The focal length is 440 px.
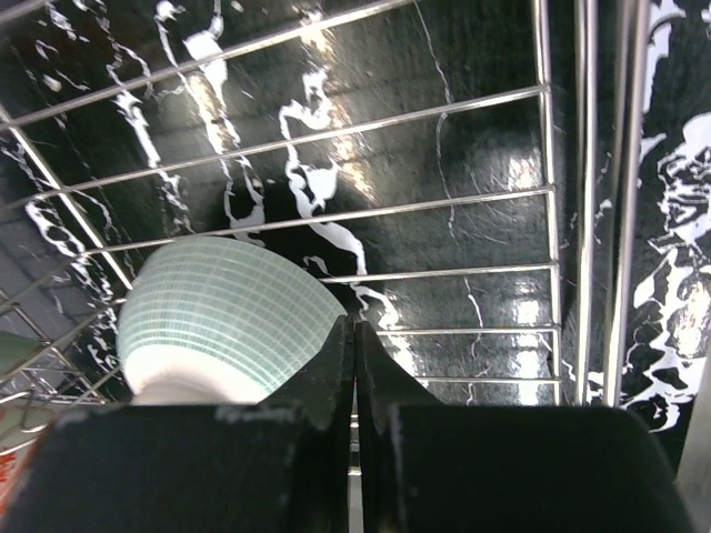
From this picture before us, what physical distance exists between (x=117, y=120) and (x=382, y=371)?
0.169 m

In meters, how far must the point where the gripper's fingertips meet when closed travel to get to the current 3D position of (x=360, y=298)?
0.068

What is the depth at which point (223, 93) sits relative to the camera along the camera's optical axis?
0.550 feet

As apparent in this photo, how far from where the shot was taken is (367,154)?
0.552ft

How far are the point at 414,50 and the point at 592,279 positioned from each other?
11.3cm

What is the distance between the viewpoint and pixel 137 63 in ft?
0.555

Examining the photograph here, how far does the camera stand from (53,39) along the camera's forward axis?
0.172m

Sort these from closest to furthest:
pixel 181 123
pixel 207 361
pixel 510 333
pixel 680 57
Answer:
pixel 680 57 < pixel 207 361 < pixel 181 123 < pixel 510 333

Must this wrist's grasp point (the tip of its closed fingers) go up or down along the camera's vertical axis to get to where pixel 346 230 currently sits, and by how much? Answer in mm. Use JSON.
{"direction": "up", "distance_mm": 37}

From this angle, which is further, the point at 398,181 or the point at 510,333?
the point at 510,333

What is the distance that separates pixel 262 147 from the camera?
0.582 feet

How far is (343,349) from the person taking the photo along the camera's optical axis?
0.366ft

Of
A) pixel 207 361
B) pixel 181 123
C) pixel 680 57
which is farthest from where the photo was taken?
pixel 181 123

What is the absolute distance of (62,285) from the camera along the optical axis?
28.2cm

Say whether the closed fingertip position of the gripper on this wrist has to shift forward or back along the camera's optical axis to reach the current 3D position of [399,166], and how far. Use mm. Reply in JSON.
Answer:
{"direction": "forward", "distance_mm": 19}

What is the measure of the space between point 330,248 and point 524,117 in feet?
0.324

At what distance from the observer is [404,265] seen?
19.7 cm

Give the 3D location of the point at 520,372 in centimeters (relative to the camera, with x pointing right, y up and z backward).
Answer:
(8.2, -5.2, -22.1)

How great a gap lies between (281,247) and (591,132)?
0.137 meters

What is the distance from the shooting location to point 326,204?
188 millimetres

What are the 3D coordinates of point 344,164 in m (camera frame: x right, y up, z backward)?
(-0.006, 0.042, -0.173)

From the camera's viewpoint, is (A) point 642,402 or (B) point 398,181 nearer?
(B) point 398,181

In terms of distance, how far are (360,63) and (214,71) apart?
0.188 feet

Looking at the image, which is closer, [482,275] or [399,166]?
[399,166]

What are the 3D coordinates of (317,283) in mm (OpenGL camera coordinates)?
(-17, -5, -178)

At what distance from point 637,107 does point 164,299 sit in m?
0.174

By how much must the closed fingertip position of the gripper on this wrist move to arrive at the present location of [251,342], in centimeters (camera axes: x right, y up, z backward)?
(-3.8, -0.7, -0.9)
